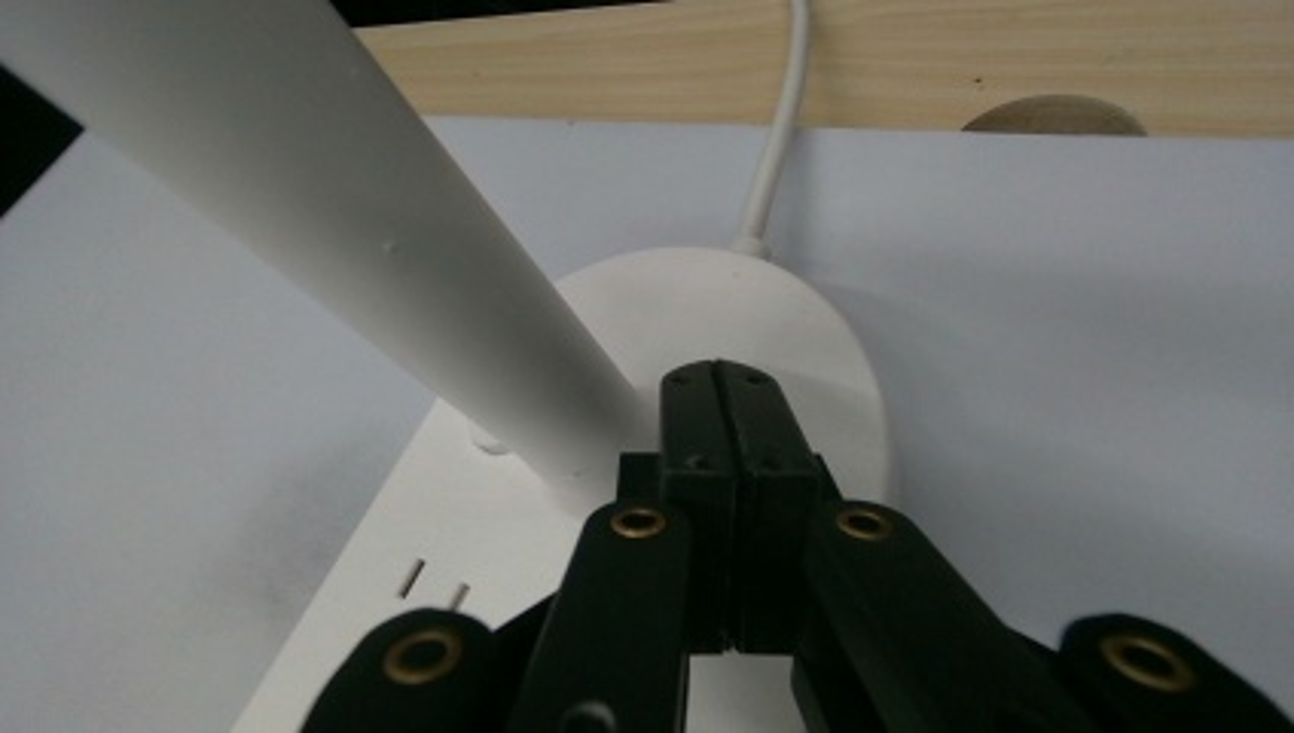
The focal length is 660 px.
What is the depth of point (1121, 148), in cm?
15.4
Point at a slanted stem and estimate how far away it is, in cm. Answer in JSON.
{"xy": [383, 230], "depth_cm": 6.7}
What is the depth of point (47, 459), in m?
0.259
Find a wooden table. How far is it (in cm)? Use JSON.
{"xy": [917, 59], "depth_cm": 22.4}
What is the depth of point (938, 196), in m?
0.166
